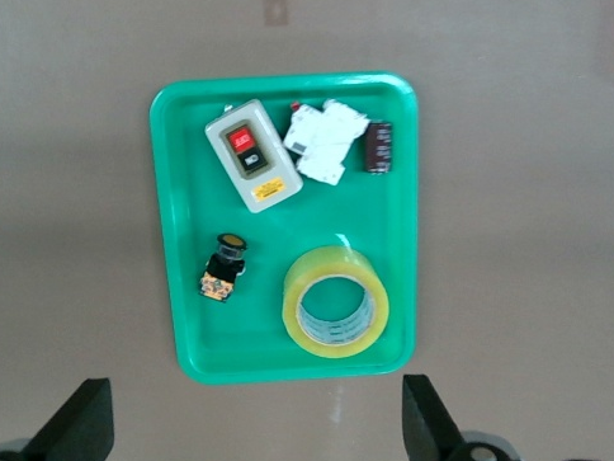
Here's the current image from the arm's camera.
### Smaller in real life: the tape near (346,337) or the green tray near (234,340)?
The tape

### To end up at the tape near (346,337), should the green tray near (234,340) be nudged left or right?
Right

